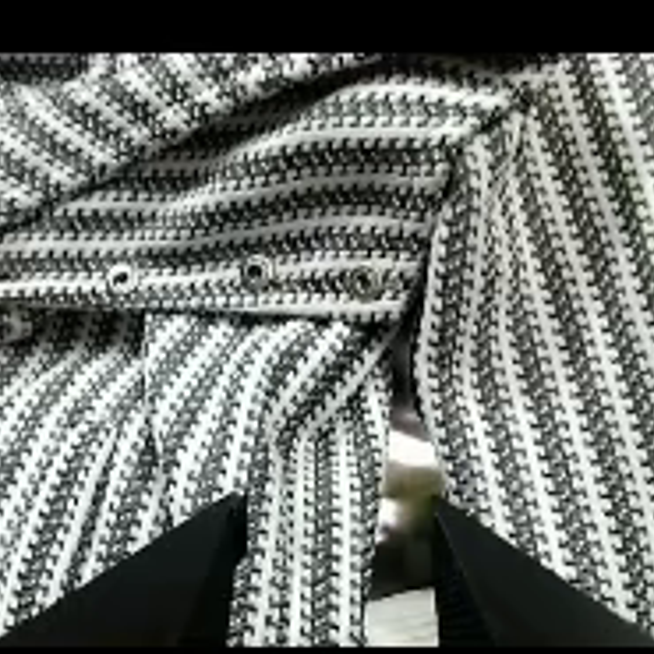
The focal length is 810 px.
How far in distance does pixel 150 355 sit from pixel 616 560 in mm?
166

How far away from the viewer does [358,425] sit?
11.07 inches

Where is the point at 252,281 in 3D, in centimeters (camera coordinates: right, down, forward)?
(-2.6, -1.6, 28.6)

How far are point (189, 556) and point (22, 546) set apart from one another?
0.492 feet

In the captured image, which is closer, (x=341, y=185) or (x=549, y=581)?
(x=549, y=581)

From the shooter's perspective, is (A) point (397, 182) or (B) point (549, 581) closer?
(B) point (549, 581)

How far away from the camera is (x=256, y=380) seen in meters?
0.264

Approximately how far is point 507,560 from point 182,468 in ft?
0.458

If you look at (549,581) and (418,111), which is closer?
(549,581)

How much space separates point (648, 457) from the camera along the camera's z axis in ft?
0.877

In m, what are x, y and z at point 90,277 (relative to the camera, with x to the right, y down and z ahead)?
(-0.085, -0.018, 0.290)

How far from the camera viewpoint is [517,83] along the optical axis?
0.278 m

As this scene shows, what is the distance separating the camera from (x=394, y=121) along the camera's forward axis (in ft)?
0.880

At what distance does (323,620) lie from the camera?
239 mm

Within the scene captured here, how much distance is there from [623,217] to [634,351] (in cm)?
4.4

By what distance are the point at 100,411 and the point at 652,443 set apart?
0.183 metres

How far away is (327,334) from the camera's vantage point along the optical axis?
11.10 inches

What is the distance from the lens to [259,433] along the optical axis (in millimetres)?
254

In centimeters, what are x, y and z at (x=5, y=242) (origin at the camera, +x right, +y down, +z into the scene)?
(-11.8, -3.1, 29.3)

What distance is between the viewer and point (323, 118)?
271 mm

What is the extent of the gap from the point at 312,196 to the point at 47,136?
9.5cm
